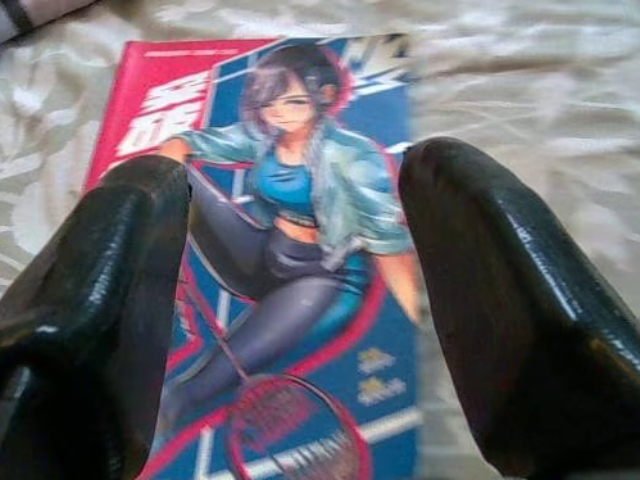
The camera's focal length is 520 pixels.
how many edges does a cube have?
12 edges
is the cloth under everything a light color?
yes, it's pale
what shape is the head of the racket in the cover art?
The racket head is oval.
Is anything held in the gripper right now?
No, the jaws are open and don't appear to be holding anything.
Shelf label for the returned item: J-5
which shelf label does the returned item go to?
J-5
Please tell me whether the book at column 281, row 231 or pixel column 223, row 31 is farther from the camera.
pixel column 223, row 31
